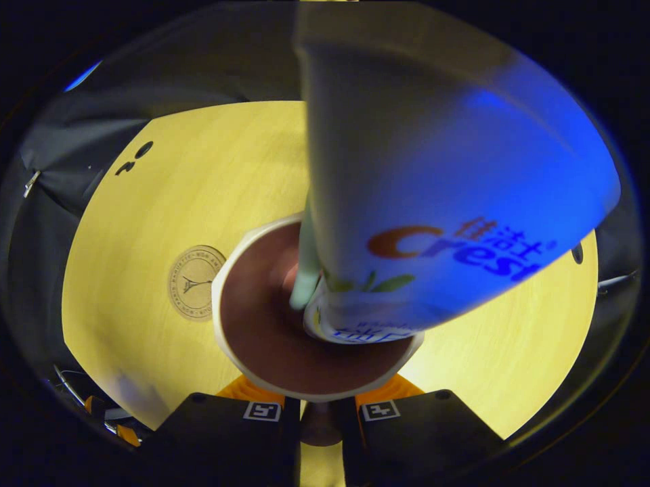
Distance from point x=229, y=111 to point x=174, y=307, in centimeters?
38.4 centimeters
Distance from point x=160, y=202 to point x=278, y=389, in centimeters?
32.1 centimeters
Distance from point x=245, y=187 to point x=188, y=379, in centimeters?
27.7 centimeters
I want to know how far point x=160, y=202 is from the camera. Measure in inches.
9.9 inches
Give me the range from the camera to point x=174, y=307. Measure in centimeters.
19.9 centimeters
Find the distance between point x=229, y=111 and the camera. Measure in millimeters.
309 millimeters
